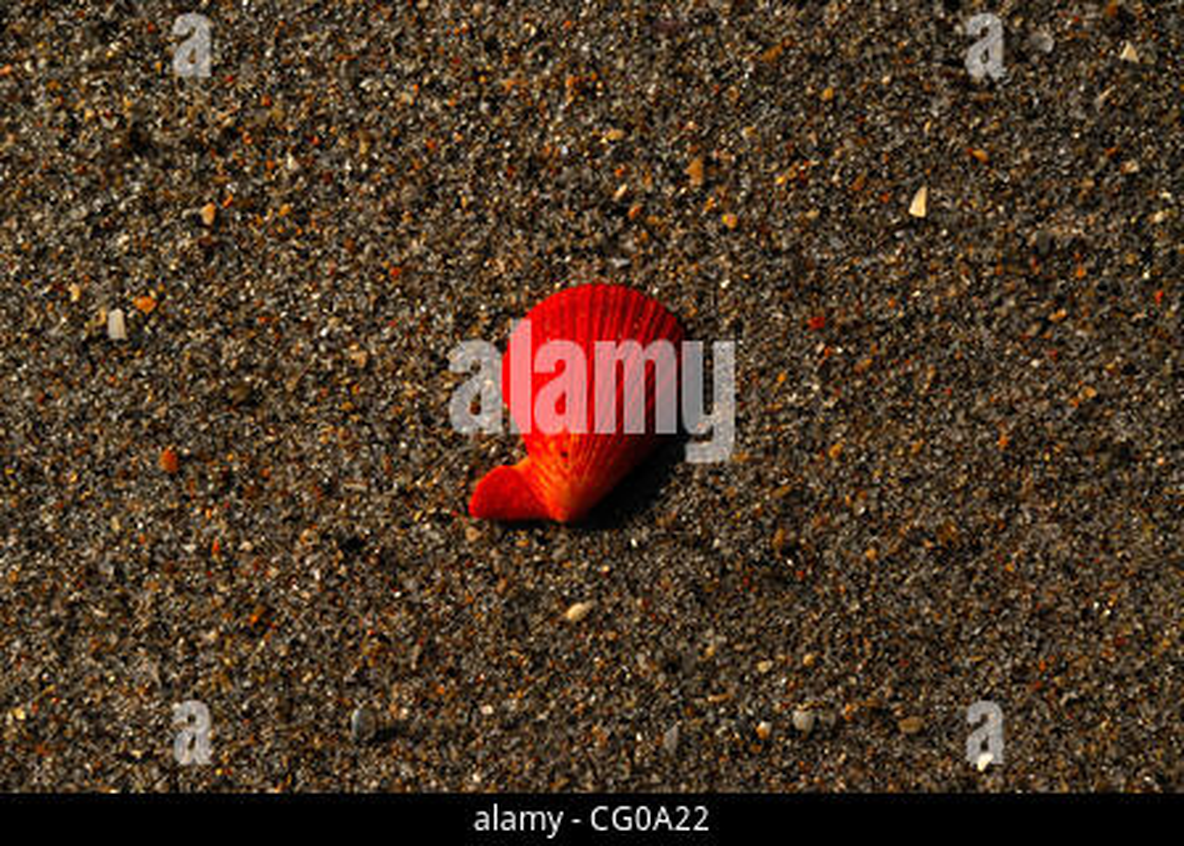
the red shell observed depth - 136 millimeters
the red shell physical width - 17 millimeters
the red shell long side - 25 millimeters
